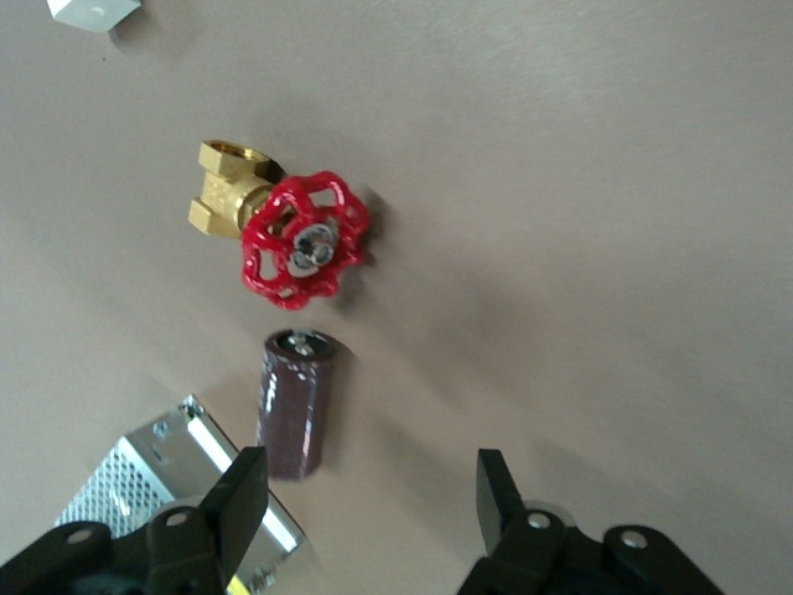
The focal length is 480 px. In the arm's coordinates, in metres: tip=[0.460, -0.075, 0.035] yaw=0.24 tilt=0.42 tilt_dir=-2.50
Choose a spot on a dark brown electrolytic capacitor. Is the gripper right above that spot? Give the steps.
Dark brown electrolytic capacitor: at (299, 365)
Where the gripper would land: (416, 424)
Offset right in the picture ≈ -0.041 m
Offset up in the picture ≈ 0.031 m
Picture right, in the arm's axes = (cos(yaw), sin(yaw)) = (cos(0.24), sin(0.24)) = (0.971, 0.238)
Picture up, in the arm's axes = (-sin(yaw), cos(yaw)) = (-0.238, 0.971)
Move = offset right · picture right + offset up · picture up = -0.041 · (0.971, 0.238) + 0.031 · (-0.238, 0.971) = (-0.047, 0.020) m
New position = tip + move = (0.460, -0.075) + (-0.047, 0.020) = (0.413, -0.055) m
Length of the move = √((-0.047)² + 0.020²) = 0.051 m
Lined up (within 0.02 m)? 0.051 ≥ 0.02, so no
